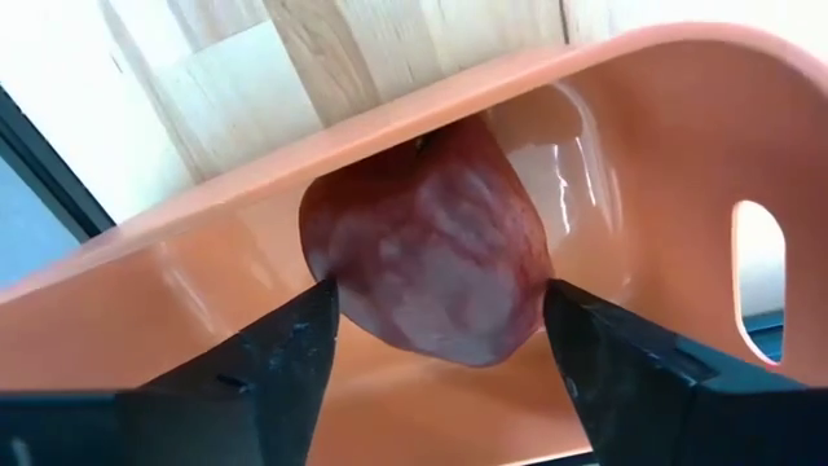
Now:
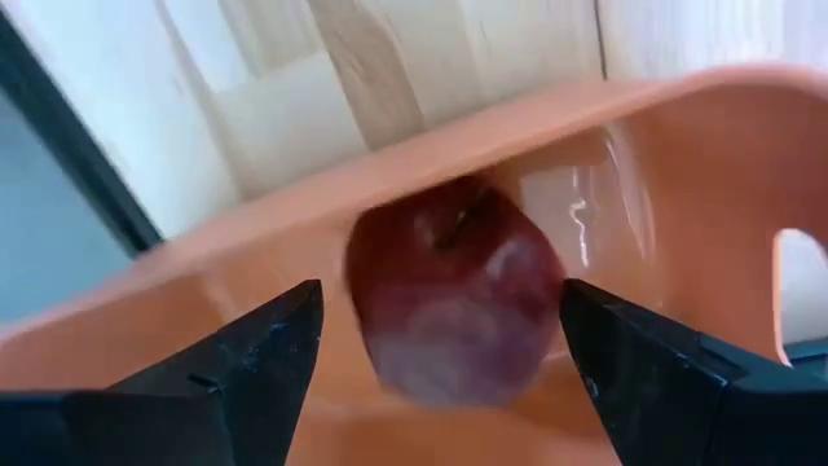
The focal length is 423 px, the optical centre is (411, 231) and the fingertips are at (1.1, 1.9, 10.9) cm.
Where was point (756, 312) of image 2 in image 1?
[717, 292]
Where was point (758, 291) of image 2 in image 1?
[719, 268]
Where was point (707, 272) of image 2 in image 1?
[671, 248]
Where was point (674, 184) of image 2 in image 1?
[639, 154]
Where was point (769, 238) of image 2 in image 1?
[728, 212]
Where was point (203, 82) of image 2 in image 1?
[143, 58]
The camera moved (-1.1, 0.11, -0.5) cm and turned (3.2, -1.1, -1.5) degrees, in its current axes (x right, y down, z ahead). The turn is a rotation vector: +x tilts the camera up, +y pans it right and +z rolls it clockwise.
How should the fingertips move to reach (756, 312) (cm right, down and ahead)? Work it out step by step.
Same point in image 1: (717, 292)
Lens distortion: small
Without the rotation = (717, 292) rotated by (-3.2, 1.1, 1.5) degrees = (731, 326)
Disparity in x = 731 − 756 = -25 px
Pixels from centre = 731 − 411 = 320 px
Depth = (focal length × move right − pixels from centre × move ahead) / disparity = (423 × (-1.1) − 320 × (-0.5)) / (-25) = (-465.3 − (-160)) / (-25) = -305.3 / (-25) = 12.2 cm
Right of the camera ≈ 10.1 cm
Down from the camera ≈ 2.4 cm
Offset = (right, down, depth) − fingertips = (10.1, 2.4, 12.2) − (1.1, 1.9, 10.9) = (9.0, 0.5, 1.3) cm
Between the fingers? no
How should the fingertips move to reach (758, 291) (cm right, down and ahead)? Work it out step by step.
Same point in image 1: (719, 268)
Lens distortion: small
Without the rotation = (719, 268) rotated by (-3.2, 1.1, 1.5) degrees = (732, 301)
Disparity in x = 732 − 758 = -26 px
Pixels from centre = 732 − 411 = 321 px
Depth = (focal length × move right − pixels from centre × move ahead) / disparity = (423 × (-1.1) − 321 × (-0.5)) / (-26) = (-465.3 − (-160.5)) / (-26) = -304.8 / (-26) = 11.7 cm
Right of the camera ≈ 9.8 cm
Down from the camera ≈ 1.7 cm
Offset = (right, down, depth) − fingertips = (9.8, 1.7, 11.7) − (1.1, 1.9, 10.9) = (8.7, -0.2, 0.8) cm
Between the fingers? no
